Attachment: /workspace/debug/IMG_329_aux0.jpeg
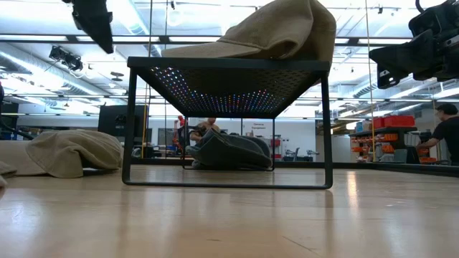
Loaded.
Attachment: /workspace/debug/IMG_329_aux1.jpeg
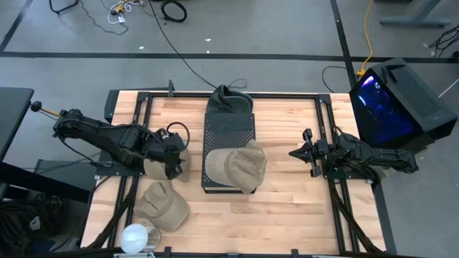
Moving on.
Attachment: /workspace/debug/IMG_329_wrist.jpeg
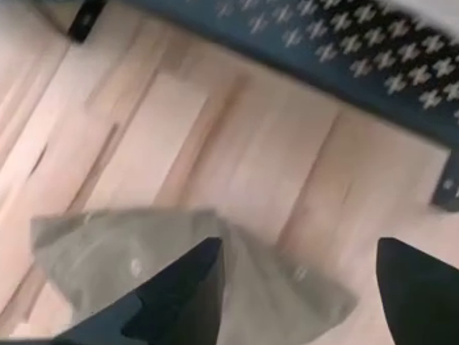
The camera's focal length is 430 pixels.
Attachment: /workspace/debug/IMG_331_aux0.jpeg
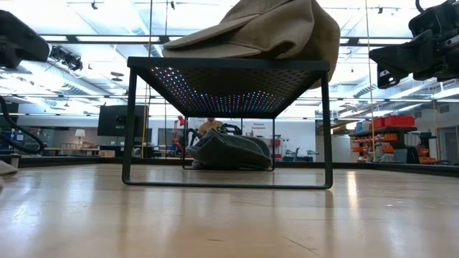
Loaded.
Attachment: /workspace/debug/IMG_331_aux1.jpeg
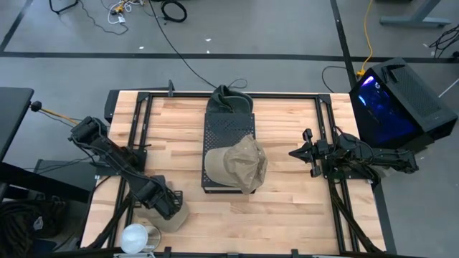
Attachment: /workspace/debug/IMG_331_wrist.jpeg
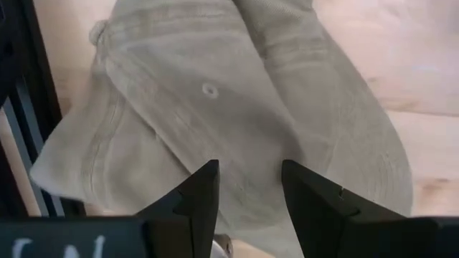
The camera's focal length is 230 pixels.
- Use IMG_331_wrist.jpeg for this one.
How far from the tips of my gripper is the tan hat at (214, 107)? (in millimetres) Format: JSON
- {"answer_mm": 38}
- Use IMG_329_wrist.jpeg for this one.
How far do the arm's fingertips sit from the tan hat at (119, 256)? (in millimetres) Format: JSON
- {"answer_mm": 170}
